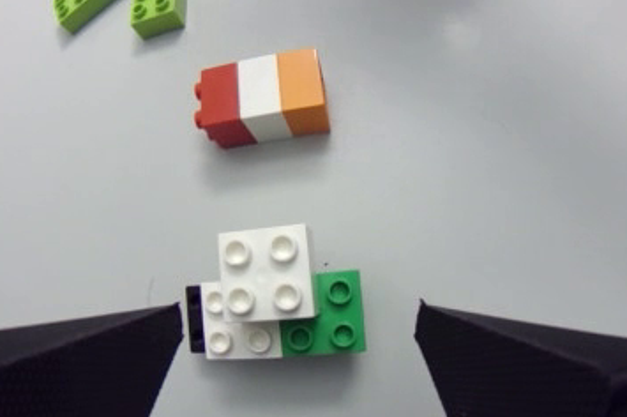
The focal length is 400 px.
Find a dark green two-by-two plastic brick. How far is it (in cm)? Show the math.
Position in the image: (327, 334)
Endpoints: (318, 274), (324, 353)
Span in the image = √((324 - 318)² + (353 - 274)²) = 79 px
Physical span ≈ 3.0 cm
Depth = focal length × physical span / span in the image = 400 × 3.0 / 79 = 15.2 cm
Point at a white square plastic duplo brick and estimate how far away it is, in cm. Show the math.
Position in the image: (265, 255)
Endpoints: (261, 228), (271, 319)
Span in the image = √((271 - 261)² + (319 - 228)²) = 92 px
Physical span ≈ 3.1 cm
Depth = focal length × physical span / span in the image = 400 × 3.1 / 92 = 13.5 cm
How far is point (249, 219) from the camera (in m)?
0.197
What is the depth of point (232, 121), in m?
0.176
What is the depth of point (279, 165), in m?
0.200
